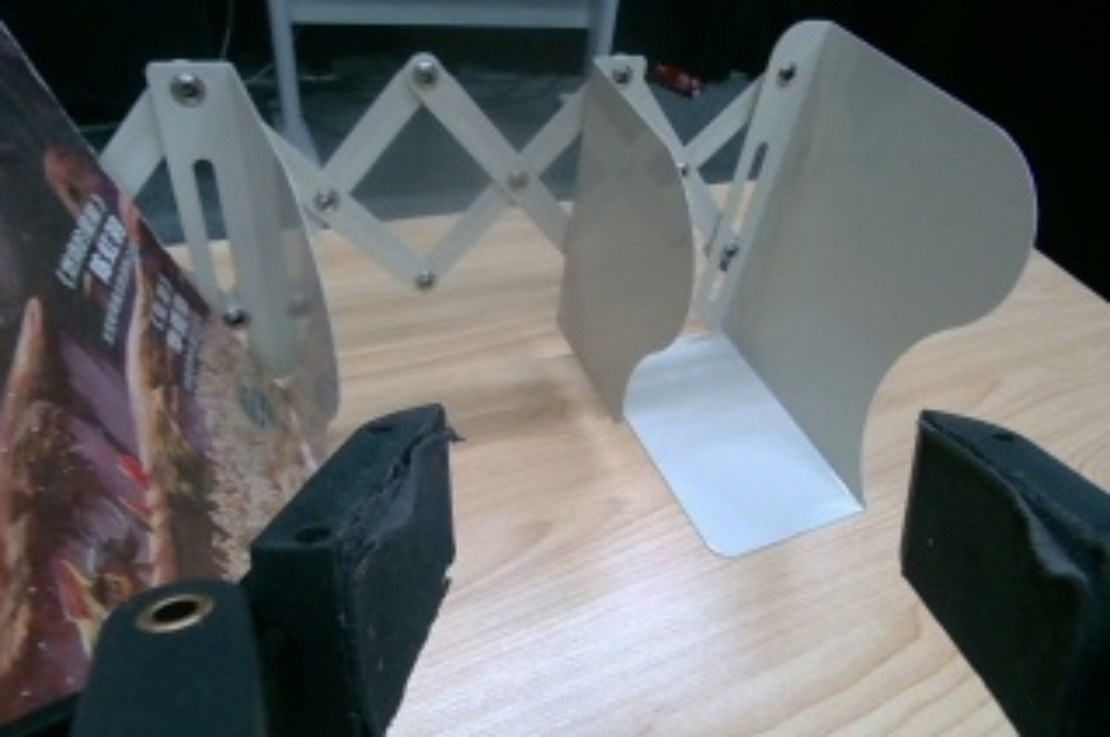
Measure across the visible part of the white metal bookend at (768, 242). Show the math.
Real size ≈ 19.1 cm
Edge pixels: (637, 433), (892, 64)
Size in pixels = √((892 − 637)² + (433 − 64)²) = 449 px
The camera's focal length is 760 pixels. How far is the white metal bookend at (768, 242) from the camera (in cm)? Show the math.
Depth = focal length × real size / size in pixels = 760 × 19.1 / 449 = 32.3 cm
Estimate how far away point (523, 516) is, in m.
0.323
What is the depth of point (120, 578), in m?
0.175
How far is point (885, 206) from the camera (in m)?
0.310
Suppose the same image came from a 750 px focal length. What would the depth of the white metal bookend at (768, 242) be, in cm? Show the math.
Depth = focal length × real size / size in pixels = 750 × 19.1 / 449 = 31.9 cm
